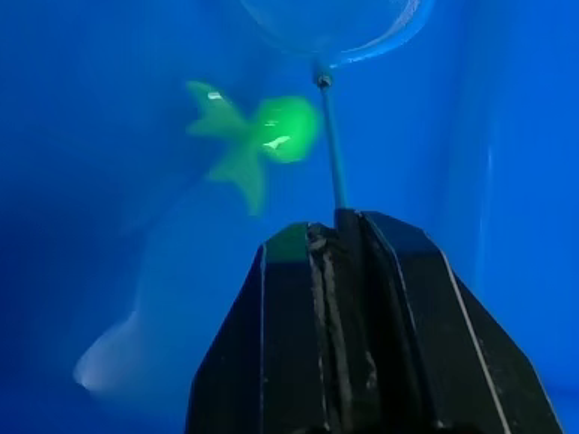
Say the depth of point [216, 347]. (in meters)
about 0.066 meters
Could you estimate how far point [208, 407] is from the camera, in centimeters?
about 6.2 centimeters
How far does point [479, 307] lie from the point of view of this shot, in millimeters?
about 69 millimeters
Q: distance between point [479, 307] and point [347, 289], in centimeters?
about 1.6 centimeters
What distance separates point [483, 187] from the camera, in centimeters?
about 20.9 centimeters
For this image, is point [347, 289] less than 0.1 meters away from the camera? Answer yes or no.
yes
